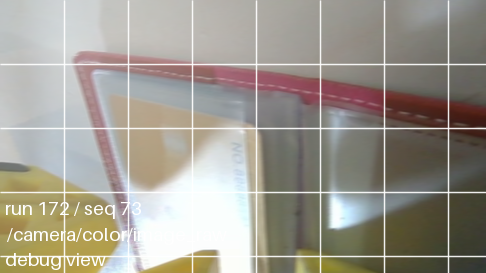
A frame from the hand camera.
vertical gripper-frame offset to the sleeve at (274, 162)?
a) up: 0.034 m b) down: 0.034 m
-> a) up: 0.034 m
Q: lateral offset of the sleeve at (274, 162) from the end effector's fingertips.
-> right: 0.003 m
